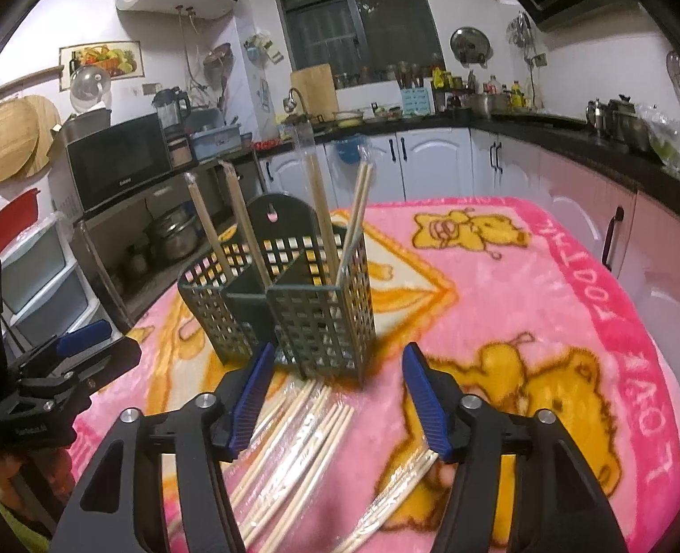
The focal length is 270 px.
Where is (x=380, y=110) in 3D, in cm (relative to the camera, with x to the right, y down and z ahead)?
(28.4, -115.4, 163.3)

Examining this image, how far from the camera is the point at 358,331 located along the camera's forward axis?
223 mm

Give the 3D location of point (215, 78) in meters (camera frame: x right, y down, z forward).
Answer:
(-0.890, -1.425, 1.427)

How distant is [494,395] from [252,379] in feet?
0.661

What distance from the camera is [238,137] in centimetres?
141.8

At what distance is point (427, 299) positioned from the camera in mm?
316

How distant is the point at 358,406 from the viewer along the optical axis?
0.217 meters

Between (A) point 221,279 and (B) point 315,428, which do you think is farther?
(A) point 221,279

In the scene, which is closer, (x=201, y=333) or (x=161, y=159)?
(x=201, y=333)

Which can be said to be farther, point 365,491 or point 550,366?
point 550,366

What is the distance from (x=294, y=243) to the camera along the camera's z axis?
0.265 meters

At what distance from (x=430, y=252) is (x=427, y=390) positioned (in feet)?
1.151

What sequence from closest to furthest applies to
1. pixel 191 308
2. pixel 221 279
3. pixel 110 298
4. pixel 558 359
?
pixel 558 359 < pixel 191 308 < pixel 221 279 < pixel 110 298

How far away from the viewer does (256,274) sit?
0.265 m

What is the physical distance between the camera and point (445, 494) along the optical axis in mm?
133

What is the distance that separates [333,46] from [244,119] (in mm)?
942

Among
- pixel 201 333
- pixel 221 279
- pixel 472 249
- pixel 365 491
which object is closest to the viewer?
pixel 365 491

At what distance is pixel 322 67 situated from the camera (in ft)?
5.208

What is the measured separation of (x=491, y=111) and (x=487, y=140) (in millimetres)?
347

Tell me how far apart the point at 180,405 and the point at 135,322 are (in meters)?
0.757

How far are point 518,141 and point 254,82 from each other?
1.817 metres

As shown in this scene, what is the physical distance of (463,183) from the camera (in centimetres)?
135.5

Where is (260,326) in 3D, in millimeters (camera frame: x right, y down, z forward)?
(-74, 46, 244)
